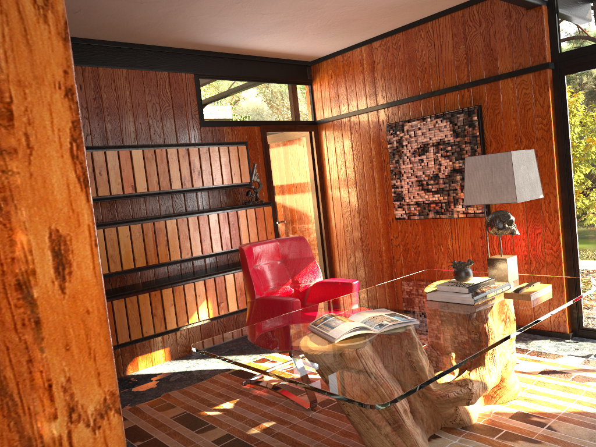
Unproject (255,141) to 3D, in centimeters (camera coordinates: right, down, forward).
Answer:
(-40, -78, 487)

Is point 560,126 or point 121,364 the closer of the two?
point 560,126

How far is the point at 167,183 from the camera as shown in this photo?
3.94m

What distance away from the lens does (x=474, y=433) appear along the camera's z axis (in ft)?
8.32

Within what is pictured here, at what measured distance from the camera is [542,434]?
2464 mm

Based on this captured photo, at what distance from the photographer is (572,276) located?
146 inches

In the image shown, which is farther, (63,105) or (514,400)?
(514,400)

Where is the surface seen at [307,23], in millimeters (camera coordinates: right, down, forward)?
(76, -1580, 4079)

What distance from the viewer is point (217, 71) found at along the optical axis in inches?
182

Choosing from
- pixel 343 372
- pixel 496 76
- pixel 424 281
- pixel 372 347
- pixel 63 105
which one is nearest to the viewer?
pixel 63 105

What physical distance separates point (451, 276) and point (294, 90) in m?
2.77

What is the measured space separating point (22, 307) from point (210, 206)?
163 inches

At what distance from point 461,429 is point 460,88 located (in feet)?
8.65

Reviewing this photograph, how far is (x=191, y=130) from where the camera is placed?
4.44 meters

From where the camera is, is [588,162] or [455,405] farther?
[588,162]

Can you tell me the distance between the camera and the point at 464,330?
2137 millimetres

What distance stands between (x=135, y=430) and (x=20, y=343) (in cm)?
288

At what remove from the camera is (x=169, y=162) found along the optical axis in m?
3.95

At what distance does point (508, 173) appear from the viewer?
2742 mm

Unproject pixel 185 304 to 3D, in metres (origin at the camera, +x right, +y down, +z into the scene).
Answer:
(-0.87, 0.63, 4.03)

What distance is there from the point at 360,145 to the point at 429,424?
3.00 metres

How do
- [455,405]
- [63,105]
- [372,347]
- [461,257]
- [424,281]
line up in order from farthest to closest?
[461,257] > [424,281] > [455,405] > [372,347] > [63,105]

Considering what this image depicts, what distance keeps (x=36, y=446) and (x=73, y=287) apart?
14 centimetres
